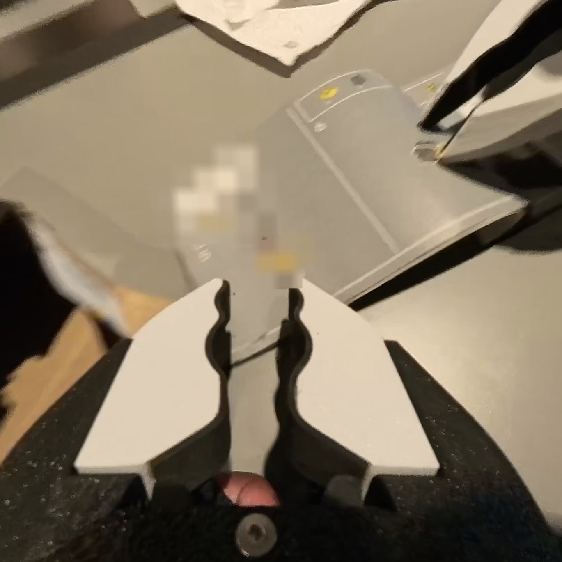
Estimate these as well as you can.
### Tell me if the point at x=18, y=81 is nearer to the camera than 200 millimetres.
No

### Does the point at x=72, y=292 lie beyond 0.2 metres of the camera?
No

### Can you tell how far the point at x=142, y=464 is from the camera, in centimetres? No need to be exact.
About 6 centimetres

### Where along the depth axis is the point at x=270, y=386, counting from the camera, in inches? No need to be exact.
About 6 inches

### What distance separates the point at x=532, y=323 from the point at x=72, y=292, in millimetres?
About 206 millimetres

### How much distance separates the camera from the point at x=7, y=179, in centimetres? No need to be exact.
About 26 centimetres

